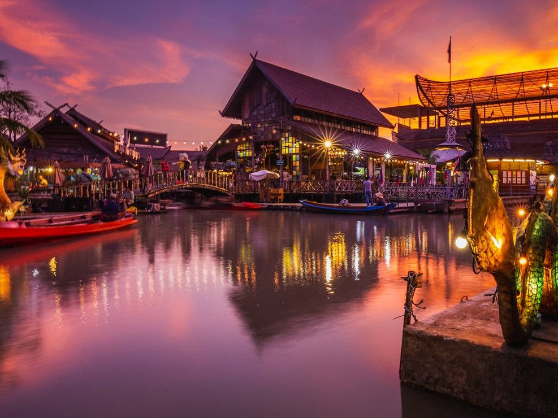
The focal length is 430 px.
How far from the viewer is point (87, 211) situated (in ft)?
76.5

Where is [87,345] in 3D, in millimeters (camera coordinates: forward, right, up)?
(4745, -2076, -1487)

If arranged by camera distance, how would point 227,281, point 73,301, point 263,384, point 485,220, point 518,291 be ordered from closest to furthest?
point 485,220 → point 518,291 → point 263,384 → point 73,301 → point 227,281

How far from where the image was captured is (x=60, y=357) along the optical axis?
14.6 feet

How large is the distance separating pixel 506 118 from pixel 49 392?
1718 inches

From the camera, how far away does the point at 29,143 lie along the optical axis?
101ft

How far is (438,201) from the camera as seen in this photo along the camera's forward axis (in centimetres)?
2343

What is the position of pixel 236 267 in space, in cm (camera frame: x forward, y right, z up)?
(893, -87, -121)

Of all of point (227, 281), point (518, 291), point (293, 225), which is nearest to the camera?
point (518, 291)

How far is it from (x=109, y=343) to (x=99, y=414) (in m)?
1.52

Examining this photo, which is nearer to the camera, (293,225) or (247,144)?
(293,225)

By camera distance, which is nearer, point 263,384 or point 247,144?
point 263,384

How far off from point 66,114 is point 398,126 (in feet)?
103

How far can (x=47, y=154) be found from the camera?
30857 millimetres

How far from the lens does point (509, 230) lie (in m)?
2.72

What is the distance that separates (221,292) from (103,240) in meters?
7.68

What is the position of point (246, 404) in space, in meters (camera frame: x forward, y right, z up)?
(3.46, -0.26, -1.57)

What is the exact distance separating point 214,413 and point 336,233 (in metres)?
11.5

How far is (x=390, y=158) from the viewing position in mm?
31445

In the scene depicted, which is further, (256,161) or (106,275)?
(256,161)

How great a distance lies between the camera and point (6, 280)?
315 inches

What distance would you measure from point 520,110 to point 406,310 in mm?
42772

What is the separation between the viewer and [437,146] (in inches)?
942
